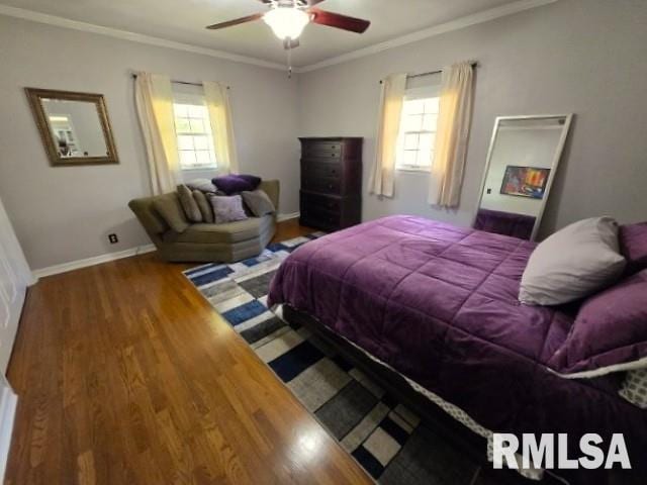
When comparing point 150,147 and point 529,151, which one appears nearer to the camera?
point 529,151

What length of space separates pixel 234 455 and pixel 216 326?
1.00m

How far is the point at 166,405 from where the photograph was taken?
147 centimetres

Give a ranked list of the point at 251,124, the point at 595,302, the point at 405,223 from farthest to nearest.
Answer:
1. the point at 251,124
2. the point at 405,223
3. the point at 595,302

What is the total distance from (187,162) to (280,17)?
8.62ft

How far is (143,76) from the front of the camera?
3068mm

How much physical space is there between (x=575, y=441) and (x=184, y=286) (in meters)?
2.84

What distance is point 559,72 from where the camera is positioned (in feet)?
7.68

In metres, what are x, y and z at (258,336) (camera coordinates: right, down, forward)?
(-0.47, 0.69, 1.97)

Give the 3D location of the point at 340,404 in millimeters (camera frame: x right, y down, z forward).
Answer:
(90, 879, 1465)

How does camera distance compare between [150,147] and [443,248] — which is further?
[150,147]

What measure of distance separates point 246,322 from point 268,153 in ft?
10.4

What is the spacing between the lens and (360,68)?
3.68 meters

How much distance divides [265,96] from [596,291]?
4.46 metres

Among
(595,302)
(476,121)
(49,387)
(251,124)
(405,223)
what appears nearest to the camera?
(595,302)

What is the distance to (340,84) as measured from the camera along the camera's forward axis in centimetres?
398

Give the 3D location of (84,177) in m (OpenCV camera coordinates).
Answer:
(-2.64, -0.72, 2.98)

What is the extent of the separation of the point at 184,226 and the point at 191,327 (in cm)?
137

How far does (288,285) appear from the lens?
1.89 meters

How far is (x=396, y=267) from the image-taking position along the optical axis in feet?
5.09

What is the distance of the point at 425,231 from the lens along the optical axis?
2.22 m

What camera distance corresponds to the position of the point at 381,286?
1408mm
